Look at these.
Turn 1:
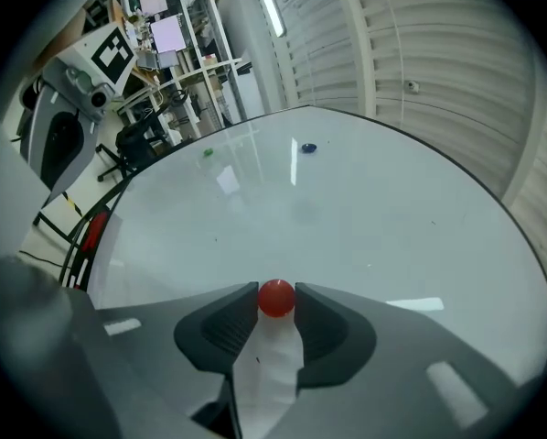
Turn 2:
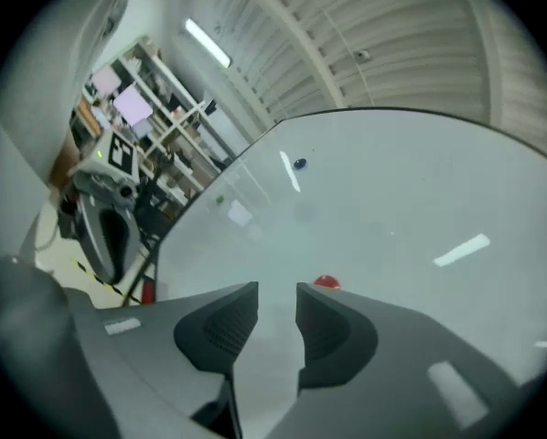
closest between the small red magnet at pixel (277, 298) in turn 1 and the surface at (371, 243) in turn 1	The small red magnet at pixel (277, 298) in turn 1.
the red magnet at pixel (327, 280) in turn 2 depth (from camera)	5.5 inches.
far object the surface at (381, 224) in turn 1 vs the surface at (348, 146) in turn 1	The surface at (348, 146) in turn 1.
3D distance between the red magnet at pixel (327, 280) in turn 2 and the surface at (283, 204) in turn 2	6.1 inches.
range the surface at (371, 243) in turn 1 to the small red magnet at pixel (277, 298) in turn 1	4.3 inches.
